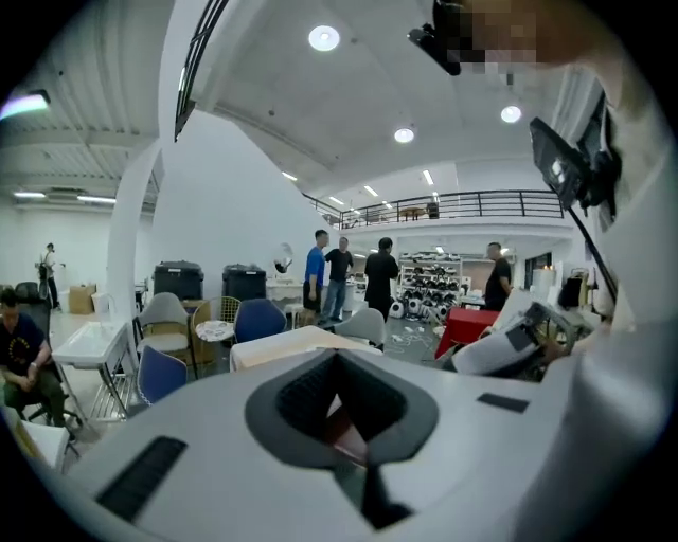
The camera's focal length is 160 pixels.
Q: The point at (378, 340) to the point at (217, 190), how far in metres? A rough figure will do.
A: 3.0 m.
Q: Camera distance of the point at (253, 194) in metres? A rough figure will do.
A: 2.5 m.
Q: Need the farther of the point at (271, 217) and the point at (298, 272) from the camera.
A: The point at (298, 272).
Q: Tell me how far into the scene the point at (308, 166) sits, measured from the camera. (in metres) A rough figure will do.
A: 6.2 m.
